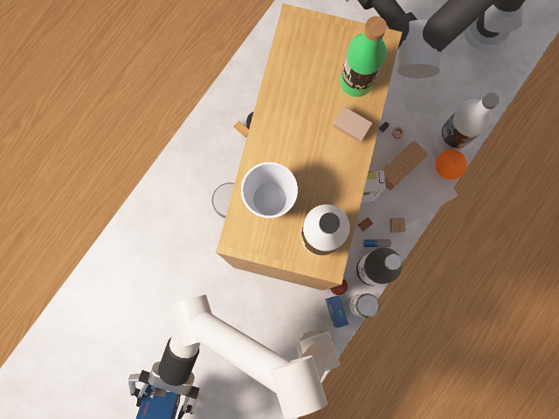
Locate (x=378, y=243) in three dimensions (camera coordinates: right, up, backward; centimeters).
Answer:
(23.6, -8.0, -158.7)

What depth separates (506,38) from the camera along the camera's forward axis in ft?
5.400

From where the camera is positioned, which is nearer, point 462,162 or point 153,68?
point 462,162

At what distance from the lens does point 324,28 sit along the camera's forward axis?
1.185 m

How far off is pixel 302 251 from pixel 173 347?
283 millimetres

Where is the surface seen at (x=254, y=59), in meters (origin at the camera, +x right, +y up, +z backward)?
(-0.062, 0.376, -1.670)

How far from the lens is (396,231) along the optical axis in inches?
62.58

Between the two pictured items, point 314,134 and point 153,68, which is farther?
point 153,68

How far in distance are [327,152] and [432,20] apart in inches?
14.85

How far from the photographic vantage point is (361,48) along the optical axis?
39.31 inches

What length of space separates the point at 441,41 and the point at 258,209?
513mm

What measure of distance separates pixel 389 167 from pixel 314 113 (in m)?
0.456

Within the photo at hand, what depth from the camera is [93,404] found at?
5.083ft

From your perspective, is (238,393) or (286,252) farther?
(238,393)

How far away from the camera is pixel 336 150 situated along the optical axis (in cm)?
115.3

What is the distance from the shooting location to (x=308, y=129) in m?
1.159

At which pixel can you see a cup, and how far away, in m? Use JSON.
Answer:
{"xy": [269, 189], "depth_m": 1.139}

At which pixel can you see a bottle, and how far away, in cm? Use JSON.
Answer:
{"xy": [379, 267], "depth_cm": 136.7}

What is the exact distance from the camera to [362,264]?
4.840ft
